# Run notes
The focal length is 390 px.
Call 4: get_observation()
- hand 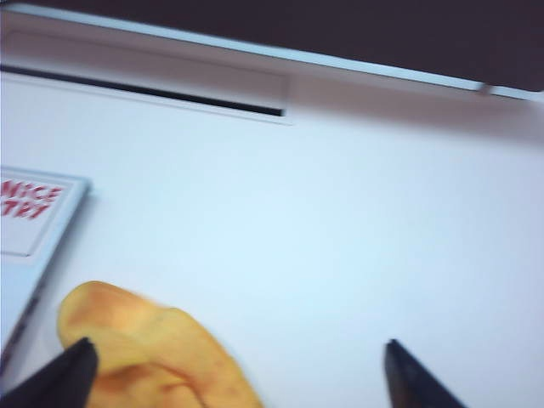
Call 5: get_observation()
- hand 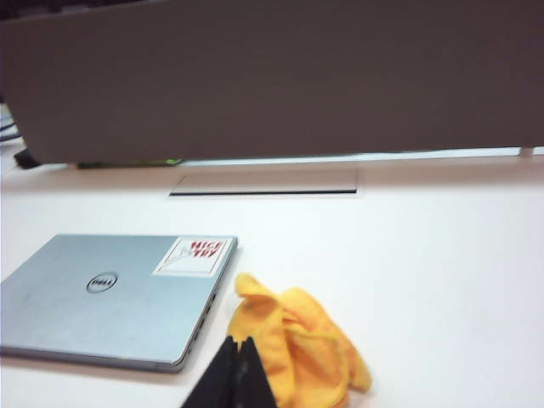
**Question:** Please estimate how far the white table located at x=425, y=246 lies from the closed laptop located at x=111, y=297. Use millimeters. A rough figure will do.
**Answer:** I get 430 millimeters.

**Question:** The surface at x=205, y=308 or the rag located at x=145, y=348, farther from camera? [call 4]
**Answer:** It would be the surface at x=205, y=308.

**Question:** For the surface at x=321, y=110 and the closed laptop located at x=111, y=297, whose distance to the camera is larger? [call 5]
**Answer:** I think the surface at x=321, y=110.

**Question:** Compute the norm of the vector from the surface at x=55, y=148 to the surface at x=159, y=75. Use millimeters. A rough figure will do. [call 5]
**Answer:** About 364 millimeters, straight-line.

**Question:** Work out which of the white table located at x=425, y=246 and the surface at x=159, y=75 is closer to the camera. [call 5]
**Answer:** Closer: the white table located at x=425, y=246

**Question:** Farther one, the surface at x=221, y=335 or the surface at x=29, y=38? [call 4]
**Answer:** The farther one is the surface at x=29, y=38.

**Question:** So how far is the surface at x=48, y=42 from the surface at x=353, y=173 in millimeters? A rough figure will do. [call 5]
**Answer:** 669 millimeters or so.

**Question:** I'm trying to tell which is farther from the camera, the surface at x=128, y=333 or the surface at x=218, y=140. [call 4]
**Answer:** The more distant is the surface at x=218, y=140.

